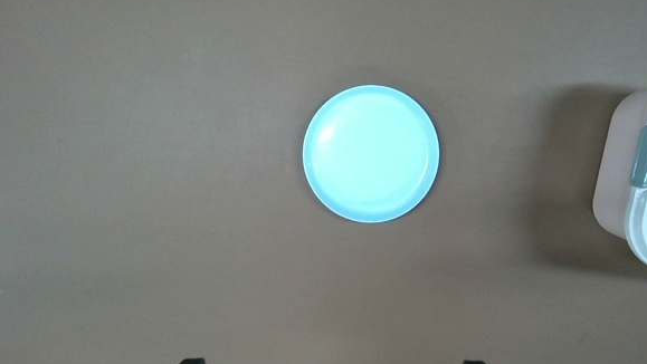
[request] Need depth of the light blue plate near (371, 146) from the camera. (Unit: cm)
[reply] 59.8 centimeters
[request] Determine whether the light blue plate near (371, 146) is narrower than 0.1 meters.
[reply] No
